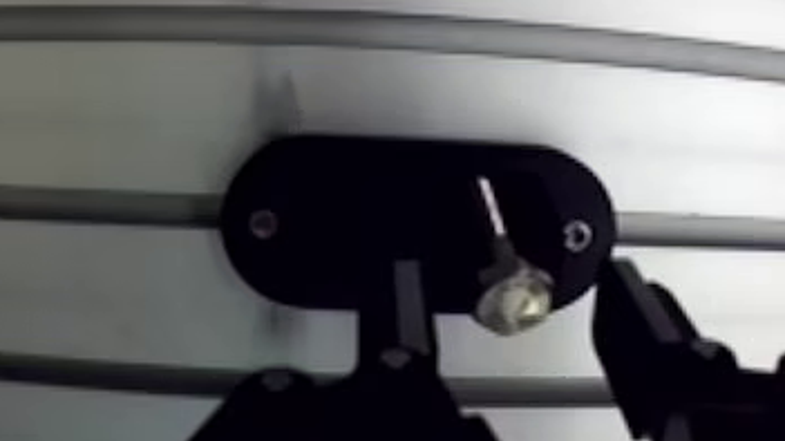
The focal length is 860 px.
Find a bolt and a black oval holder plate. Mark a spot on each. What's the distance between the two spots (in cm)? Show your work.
Bolt: at (262, 220), depth: about 21.7 cm
Black oval holder plate: at (345, 204), depth: about 21.6 cm
Offset in the image plane: about 2.1 cm
Depth offset = 21.7 - 21.6 = 0.1 cm
Distance = sqrt(offset in the image plane^2 + depth offset^2) = sqrt(2.1^2 + 0.1^2) = 2.1 cm
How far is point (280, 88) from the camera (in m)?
0.22
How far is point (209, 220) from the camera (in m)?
0.23
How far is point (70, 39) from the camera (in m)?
0.22
